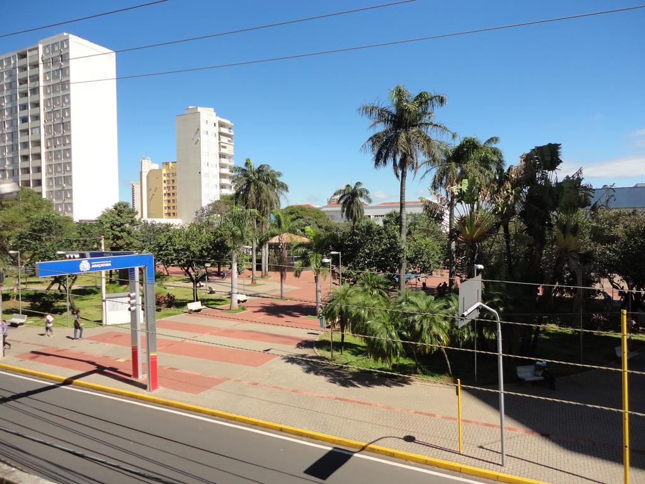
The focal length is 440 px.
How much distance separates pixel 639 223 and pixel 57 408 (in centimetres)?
2666

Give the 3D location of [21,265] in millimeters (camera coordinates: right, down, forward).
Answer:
(-23771, 1867, 34469)

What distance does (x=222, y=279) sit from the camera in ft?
162

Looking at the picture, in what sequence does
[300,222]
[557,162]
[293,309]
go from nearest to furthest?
[557,162], [293,309], [300,222]

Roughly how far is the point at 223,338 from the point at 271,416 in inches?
405

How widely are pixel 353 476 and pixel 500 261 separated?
12.4 meters

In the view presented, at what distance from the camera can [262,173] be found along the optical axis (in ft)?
150

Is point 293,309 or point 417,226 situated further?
point 417,226

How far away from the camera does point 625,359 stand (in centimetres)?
757

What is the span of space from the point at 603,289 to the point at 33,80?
83.2m

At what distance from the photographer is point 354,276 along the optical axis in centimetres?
2417

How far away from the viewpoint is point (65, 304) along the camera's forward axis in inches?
1243

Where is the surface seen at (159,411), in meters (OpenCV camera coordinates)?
(-5.01, 5.20, 13.37)

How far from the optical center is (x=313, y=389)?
1523 cm

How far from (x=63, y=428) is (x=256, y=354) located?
886 centimetres

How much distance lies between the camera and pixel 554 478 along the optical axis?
9.42 m

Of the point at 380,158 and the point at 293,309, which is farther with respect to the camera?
the point at 293,309

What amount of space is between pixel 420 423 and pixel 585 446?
4103 mm

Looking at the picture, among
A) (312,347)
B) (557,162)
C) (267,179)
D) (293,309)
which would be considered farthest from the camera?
(267,179)

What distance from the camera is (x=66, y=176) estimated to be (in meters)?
68.9

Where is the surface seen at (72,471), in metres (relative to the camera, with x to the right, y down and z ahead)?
(-5.32, 4.87, 9.27)

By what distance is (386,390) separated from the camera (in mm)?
15156

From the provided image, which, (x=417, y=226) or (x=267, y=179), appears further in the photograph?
(x=417, y=226)
